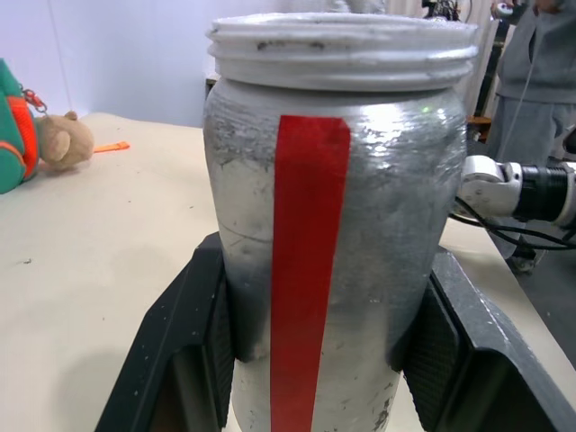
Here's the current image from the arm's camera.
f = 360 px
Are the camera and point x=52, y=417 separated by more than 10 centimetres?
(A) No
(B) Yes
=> (B) Yes
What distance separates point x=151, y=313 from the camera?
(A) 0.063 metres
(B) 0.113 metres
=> (A) 0.063 metres
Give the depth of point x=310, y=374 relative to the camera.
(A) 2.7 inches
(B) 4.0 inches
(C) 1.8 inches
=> (A) 2.7 inches
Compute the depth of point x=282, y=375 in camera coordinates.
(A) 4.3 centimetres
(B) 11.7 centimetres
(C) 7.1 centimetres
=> (C) 7.1 centimetres
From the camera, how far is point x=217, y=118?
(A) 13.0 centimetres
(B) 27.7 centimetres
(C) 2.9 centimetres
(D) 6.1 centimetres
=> (D) 6.1 centimetres
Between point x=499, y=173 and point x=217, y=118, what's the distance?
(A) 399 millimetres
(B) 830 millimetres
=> (A) 399 millimetres
